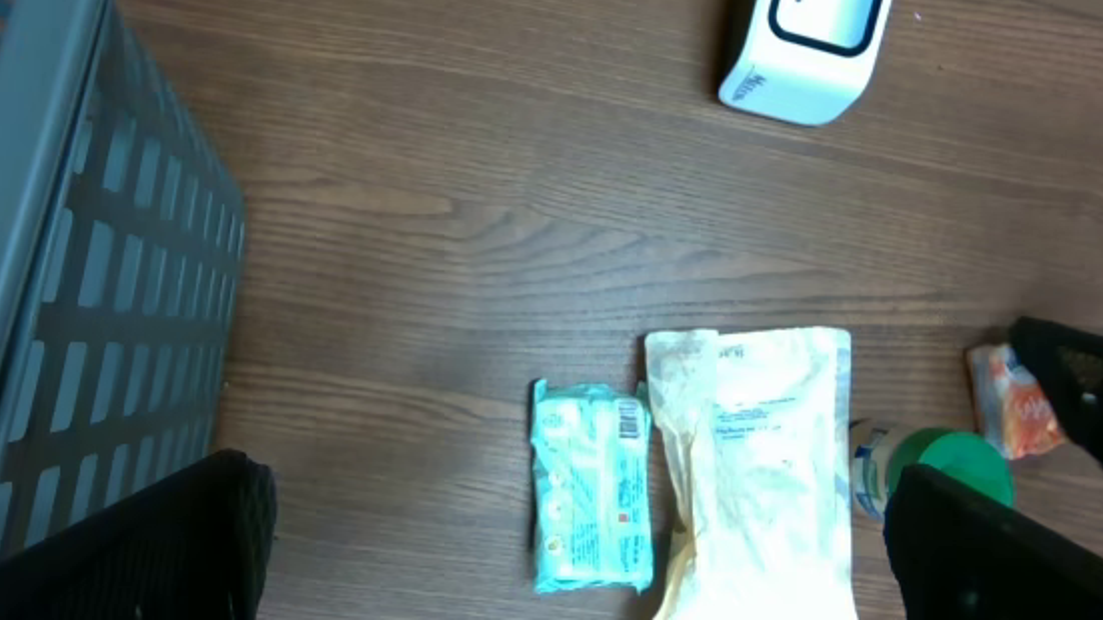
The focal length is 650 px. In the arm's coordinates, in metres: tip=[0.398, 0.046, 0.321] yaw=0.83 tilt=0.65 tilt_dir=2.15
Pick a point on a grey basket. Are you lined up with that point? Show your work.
Grey basket: pixel (89, 203)
Spot straight below the gripper: (476, 398)
Error right in the picture: about -0.121 m
Error up in the picture: about 0.063 m
Picture right, in the arm's axes = (cos(yaw), sin(yaw)) = (cos(0.83), sin(0.83)) = (0.675, 0.738)
Picture up, in the arm's axes = (-sin(yaw), cos(yaw)) = (-0.738, 0.675)
Move = error right * picture right + error up * picture up = -0.121 * (0.675, 0.738) + 0.063 * (-0.738, 0.675) = (-0.128, -0.047) m
Target = tip + move = (0.398, 0.046) + (-0.128, -0.047) = (0.270, -0.001) m
Length of the move = sqrt((-0.128)^2 + (-0.047)^2) = 0.136 m
Lined up (within 0.02 m)? 0.136 >= 0.02, so no
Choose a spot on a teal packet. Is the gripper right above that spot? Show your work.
Teal packet: pixel (593, 421)
Spot straight below the gripper: (476, 398)
Error right in the picture: about 0.071 m
Error up in the picture: about -0.012 m
Picture right, in the arm's axes = (cos(yaw), sin(yaw)) = (cos(0.83), sin(0.83)) = (0.675, 0.738)
Picture up, in the arm's axes = (-sin(yaw), cos(yaw)) = (-0.738, 0.675)
Move = error right * picture right + error up * picture up = 0.071 * (0.675, 0.738) + (-0.012) * (-0.738, 0.675) = (0.057, 0.044) m
Target = tip + move = (0.398, 0.046) + (0.057, 0.044) = (0.455, 0.090) m
Length of the move = sqrt(0.057^2 + 0.044^2) = 0.072 m
Lined up (within 0.02 m)? 0.072 >= 0.02, so no
